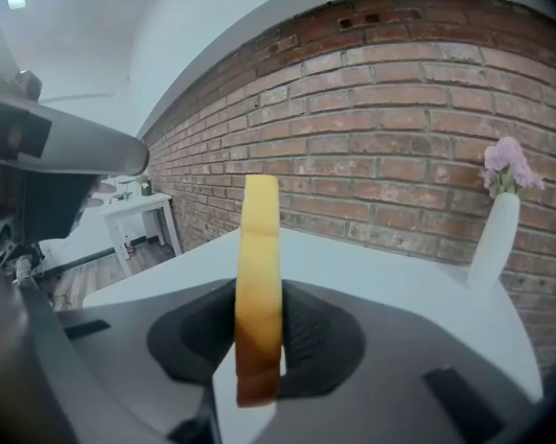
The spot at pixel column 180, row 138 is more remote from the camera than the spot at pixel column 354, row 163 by 46 cm.
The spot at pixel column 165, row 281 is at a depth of 30 cm.
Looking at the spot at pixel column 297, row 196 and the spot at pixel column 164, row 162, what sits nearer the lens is the spot at pixel column 297, row 196.
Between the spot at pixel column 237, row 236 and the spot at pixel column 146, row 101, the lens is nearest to the spot at pixel column 237, row 236.
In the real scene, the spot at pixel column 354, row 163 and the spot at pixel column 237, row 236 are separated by 41 cm, point to point.
